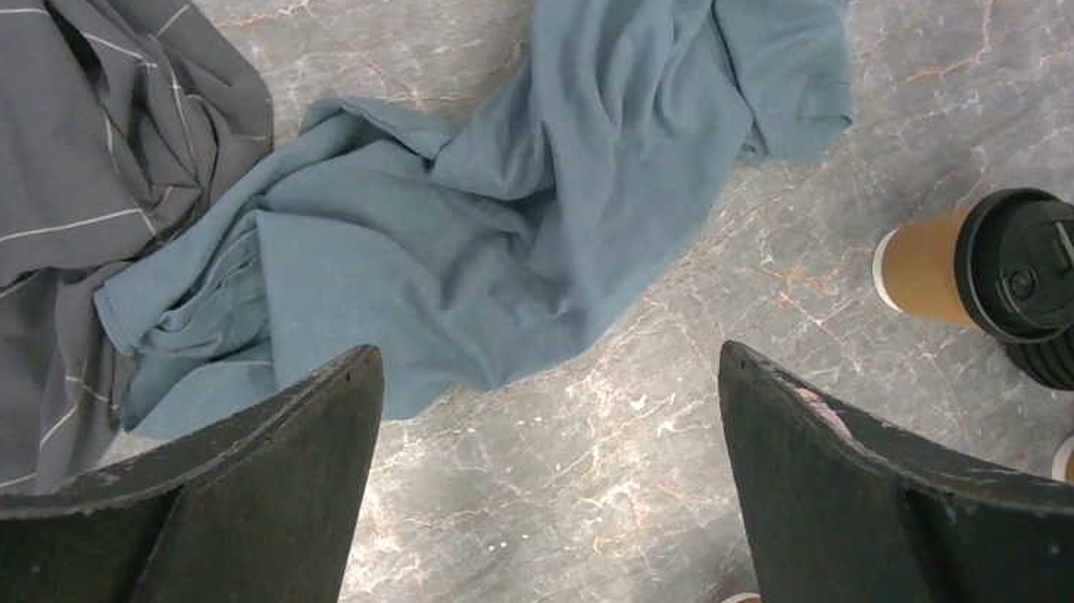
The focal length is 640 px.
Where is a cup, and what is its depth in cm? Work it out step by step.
Pixel: (993, 266)
Edges: (972, 326), (1012, 189)
Apparent size = √((1012 − 972)² + (326 − 189)²) = 143 px
True size ≈ 8.1 cm
Distance from the camera = focal length × true size ÷ apparent size = 640 × 8.1 ÷ 143 = 36.3 cm
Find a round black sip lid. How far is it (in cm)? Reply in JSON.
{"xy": [1033, 246], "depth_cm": 34.5}
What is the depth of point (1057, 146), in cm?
48.0
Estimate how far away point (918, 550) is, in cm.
6.7
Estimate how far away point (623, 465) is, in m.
0.398
